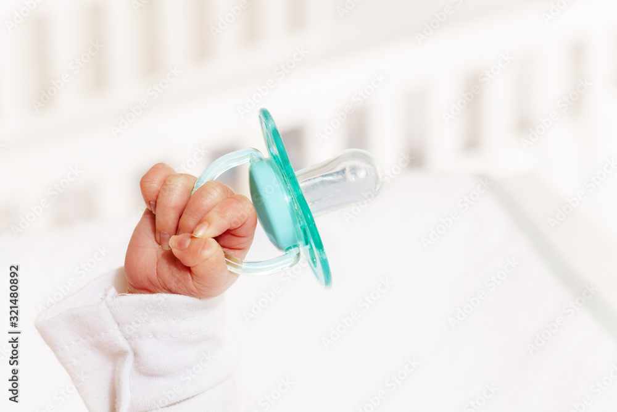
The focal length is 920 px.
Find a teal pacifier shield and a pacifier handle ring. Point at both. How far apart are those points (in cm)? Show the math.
Teal pacifier shield: at (294, 205), depth ≈ 21.2 cm
Pacifier handle ring: at (230, 259), depth ≈ 23.0 cm
Gap across the image ≈ 2.1 cm
Depth gap = 23.0 - 21.2 = 1.8 cm
Total distance = √(gap across the image² + depth gap²) = √(2.1² + 1.8²) = 2.8 cm
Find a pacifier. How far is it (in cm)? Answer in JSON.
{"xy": [297, 199], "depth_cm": 20.7}
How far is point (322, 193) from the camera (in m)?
0.233
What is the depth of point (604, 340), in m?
0.325
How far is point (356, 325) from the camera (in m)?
0.343
